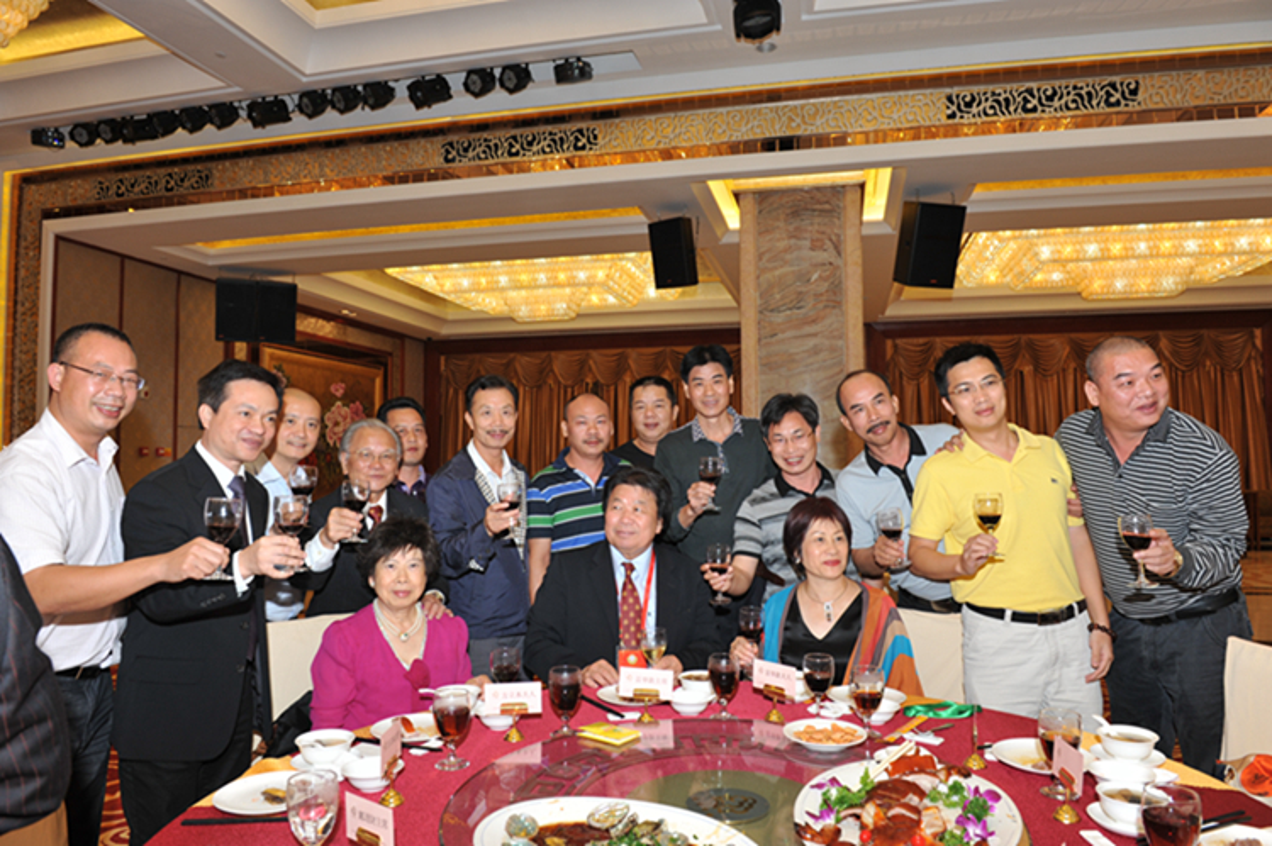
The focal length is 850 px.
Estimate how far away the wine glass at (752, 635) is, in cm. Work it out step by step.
Opposite edges: (747, 604), (747, 676)
Actual span: about 18.9 cm
Span in the image = 676 - 604 = 72 px
Depth = focal length * actual span / span in the image = 850 * 18.9 / 72 = 223.1 cm
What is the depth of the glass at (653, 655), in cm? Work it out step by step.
Opposite edges: (656, 629), (654, 722)
Actual span: about 25.9 cm
Span in the image = sqrt((656 - 654)^2 + (722 - 629)^2) = 93 px
Depth = focal length * actual span / span in the image = 850 * 25.9 / 93 = 236.7 cm
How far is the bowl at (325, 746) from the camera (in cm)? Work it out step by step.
Opposite edges: (295, 741), (355, 738)
Actual span: about 12.1 cm
Span in the image = sqrt((355 - 295)^2 + (741 - 738)^2) = 60 px
Depth = focal length * actual span / span in the image = 850 * 12.1 / 60 = 171.4 cm
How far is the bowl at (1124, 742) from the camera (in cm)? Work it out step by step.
Opposite edges: (1097, 732), (1159, 739)
Actual span: about 12.8 cm
Span in the image = sqrt((1159 - 1097)^2 + (739 - 732)^2) = 62 px
Depth = focal length * actual span / span in the image = 850 * 12.8 / 62 = 175.5 cm
